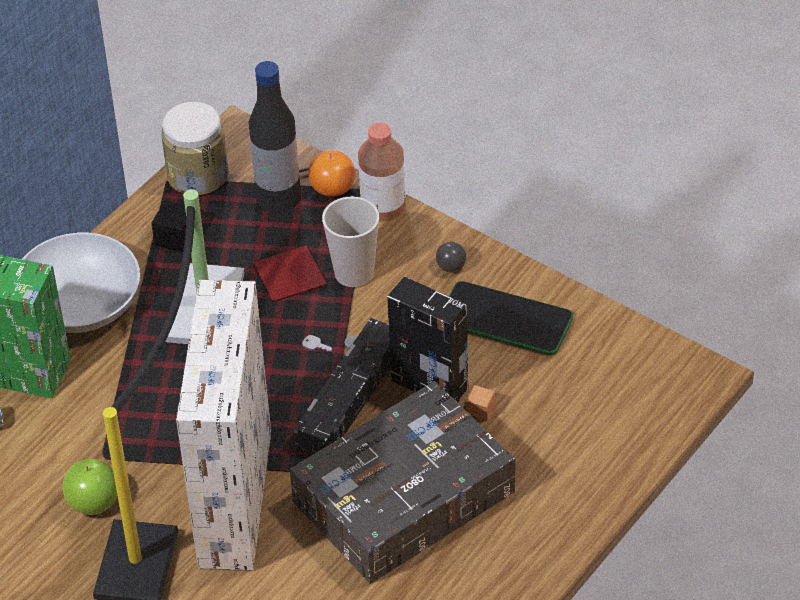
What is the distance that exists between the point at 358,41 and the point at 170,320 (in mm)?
1880

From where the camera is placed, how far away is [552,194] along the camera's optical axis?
15.386ft

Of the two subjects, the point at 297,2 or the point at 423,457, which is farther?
the point at 297,2

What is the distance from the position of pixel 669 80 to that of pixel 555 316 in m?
1.605

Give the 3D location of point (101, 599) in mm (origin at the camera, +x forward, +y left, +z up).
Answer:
(3087, 349, -350)

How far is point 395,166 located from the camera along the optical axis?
134.78 inches

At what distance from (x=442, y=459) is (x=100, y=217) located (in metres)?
1.022

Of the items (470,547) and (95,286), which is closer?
(470,547)

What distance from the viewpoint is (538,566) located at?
3107mm

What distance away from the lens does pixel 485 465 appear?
312.8cm

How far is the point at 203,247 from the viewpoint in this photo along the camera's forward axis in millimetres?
3302

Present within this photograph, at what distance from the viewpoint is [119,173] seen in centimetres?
396.0

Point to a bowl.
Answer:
(90, 278)

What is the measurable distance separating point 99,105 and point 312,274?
0.579 metres

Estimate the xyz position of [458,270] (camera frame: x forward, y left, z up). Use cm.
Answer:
(341.5, -7.6, 3.8)

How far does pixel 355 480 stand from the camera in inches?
122.78

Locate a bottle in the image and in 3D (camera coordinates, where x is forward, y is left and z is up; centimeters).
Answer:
[273,144], at (341.1, 16.3, 20.1)

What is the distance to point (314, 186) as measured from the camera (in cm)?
349.8

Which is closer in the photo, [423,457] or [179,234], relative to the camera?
[423,457]
